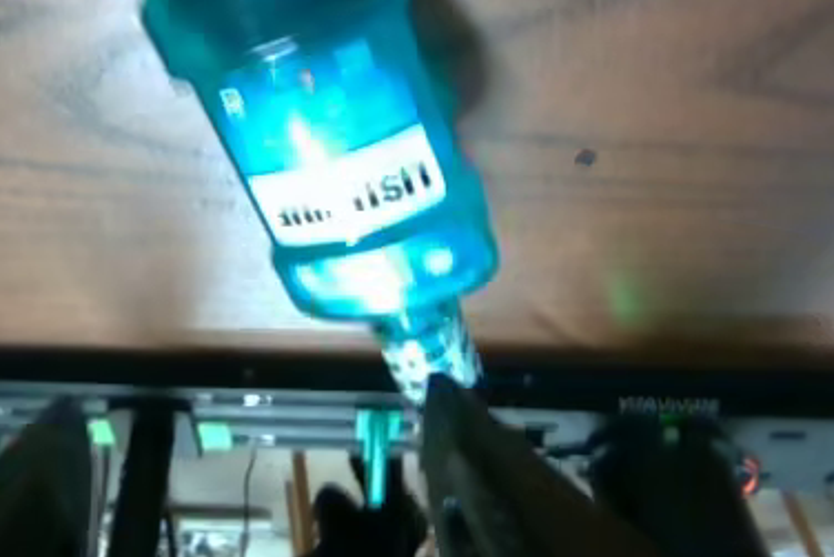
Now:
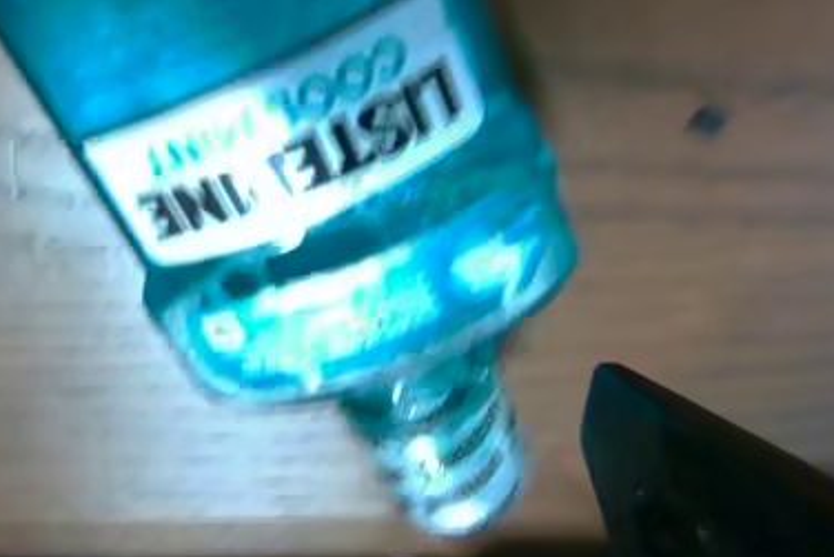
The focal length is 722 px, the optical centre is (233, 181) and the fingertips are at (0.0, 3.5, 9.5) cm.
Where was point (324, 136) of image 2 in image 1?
[362, 188]
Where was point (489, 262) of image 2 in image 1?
[443, 260]
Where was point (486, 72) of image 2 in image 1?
[447, 162]
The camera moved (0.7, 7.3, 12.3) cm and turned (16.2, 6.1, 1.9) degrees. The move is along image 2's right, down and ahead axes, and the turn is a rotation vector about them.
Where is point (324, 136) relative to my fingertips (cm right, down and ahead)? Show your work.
In image 1: (362, 188)
Lens distortion: small
Corrected for the turn = (362, 188) rotated by (-16.2, -6.1, -1.9) degrees = (291, 394)
Disparity in y = 394 - 136 = 258 px
Pixels from centre = 394 - 181 = 213 px
Depth = (focal length · move down - pixels from centre · move ahead) / disparity = (722 · 7.3 - 213 · 12.3) / 258 = (5270.6 - 2619.9) / 258 = 2650.7 / 258 = 10.3 cm
Right of the camera = (x - centre x) · depth / focal length = (324 - 233) · 10.3 / 722 = 1.3 cm
Down from the camera = (y - centre y) · depth / focal length = (136 - 181) · 10.3 / 722 = -0.6 cm
From the fingertips = (right, down, depth) - fingertips = (1.3, -0.6, 10.3) - (0.0, 3.5, 9.5) = (1.3, -4.1, 0.8) cm
Between the fingers? no
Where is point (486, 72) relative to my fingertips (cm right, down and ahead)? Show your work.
In image 1: (447, 162)
Lens distortion: small
Corrected for the turn = (447, 162) rotated by (-16.2, -6.1, -1.9) degrees = (373, 362)
Disparity in y = 362 - 72 = 290 px
Pixels from centre = 362 - 181 = 181 px
Depth = (focal length · move down - pixels from centre · move ahead) / disparity = (722 · 7.3 - 181 · 12.3) / 290 = (5270.6 - 2226.3) / 290 = 3044.3 / 290 = 10.5 cm
Right of the camera = (x - centre x) · depth / focal length = (486 - 233) · 10.5 / 722 = 3.7 cm
Down from the camera = (y - centre y) · depth / focal length = (72 - 181) · 10.5 / 722 = -1.6 cm
From the fingertips = (right, down, depth) - fingertips = (3.7, -1.6, 10.5) - (0.0, 3.5, 9.5) = (3.7, -5.1, 1.0) cm
Between the fingers? no
